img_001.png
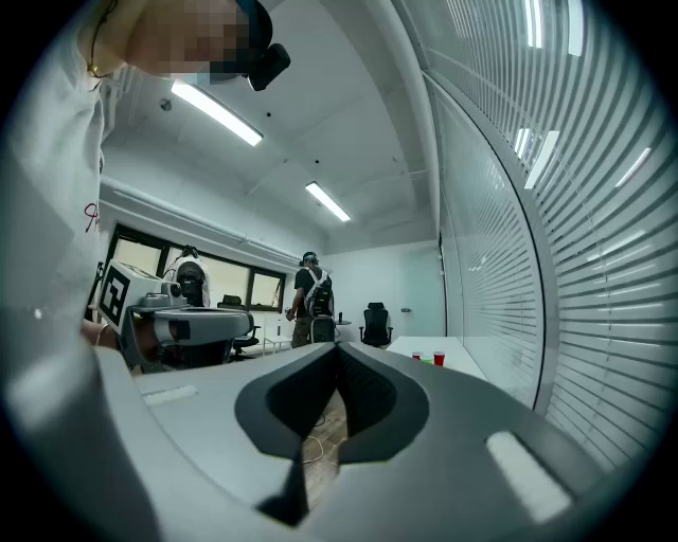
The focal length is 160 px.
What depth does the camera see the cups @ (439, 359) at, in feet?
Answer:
Roughly 2.4 feet.
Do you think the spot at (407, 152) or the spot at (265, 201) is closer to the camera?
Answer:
The spot at (407, 152).
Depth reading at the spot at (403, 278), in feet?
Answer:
Roughly 11.6 feet.
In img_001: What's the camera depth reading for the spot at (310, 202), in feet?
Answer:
Roughly 12.4 feet.
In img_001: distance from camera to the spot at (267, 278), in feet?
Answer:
Roughly 12.6 feet.
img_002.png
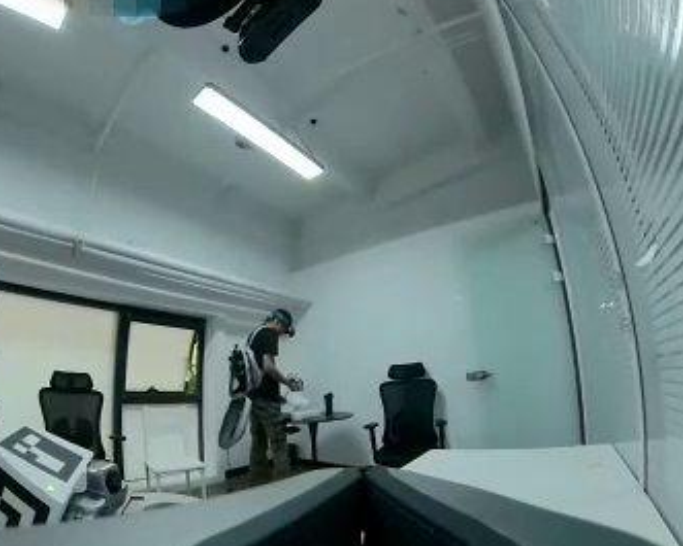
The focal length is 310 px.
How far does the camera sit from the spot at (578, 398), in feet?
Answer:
Roughly 6.5 feet.
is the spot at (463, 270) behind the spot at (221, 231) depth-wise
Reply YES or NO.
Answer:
NO.
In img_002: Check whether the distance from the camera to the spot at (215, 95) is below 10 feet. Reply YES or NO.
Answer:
YES.
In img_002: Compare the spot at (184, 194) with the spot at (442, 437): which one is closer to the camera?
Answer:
The spot at (442, 437).
